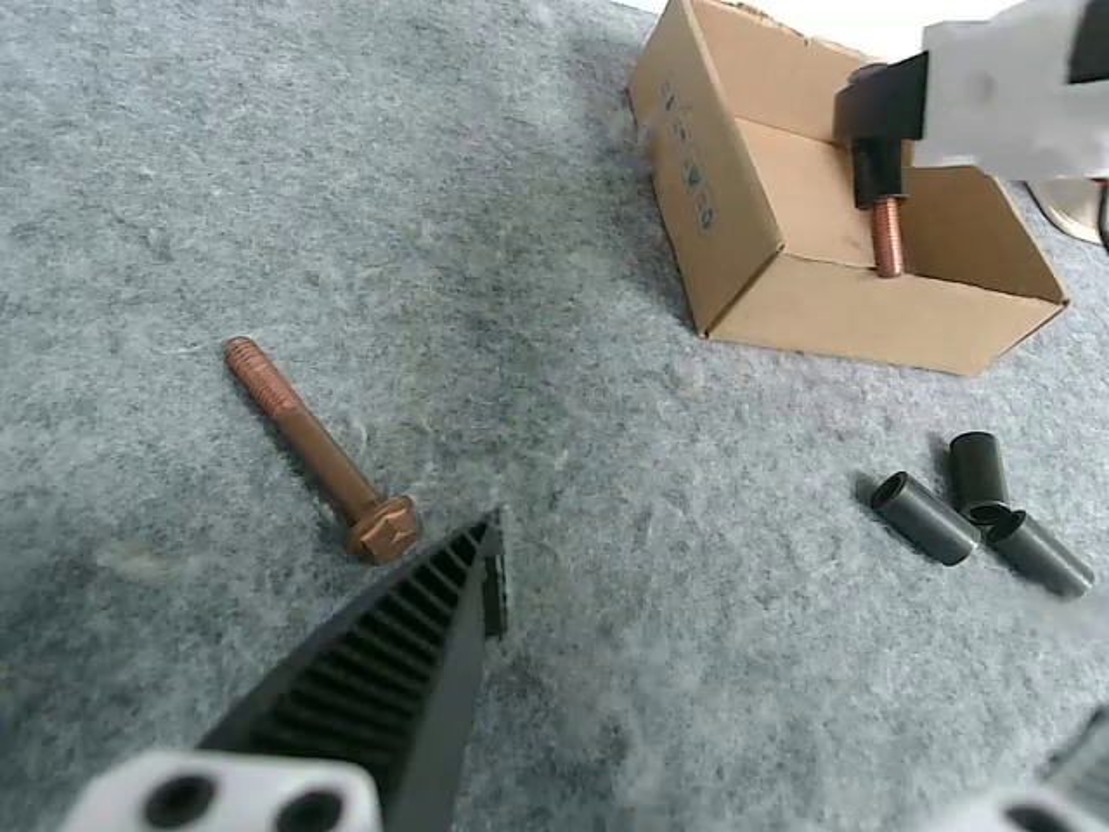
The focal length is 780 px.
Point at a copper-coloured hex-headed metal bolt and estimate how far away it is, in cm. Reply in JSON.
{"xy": [383, 524], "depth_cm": 19.5}
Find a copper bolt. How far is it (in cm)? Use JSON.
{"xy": [884, 212], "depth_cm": 26.2}
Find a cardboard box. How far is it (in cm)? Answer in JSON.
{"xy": [771, 163], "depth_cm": 38.7}
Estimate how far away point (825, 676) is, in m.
0.239
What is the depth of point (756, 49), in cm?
37.1
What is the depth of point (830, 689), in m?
0.238
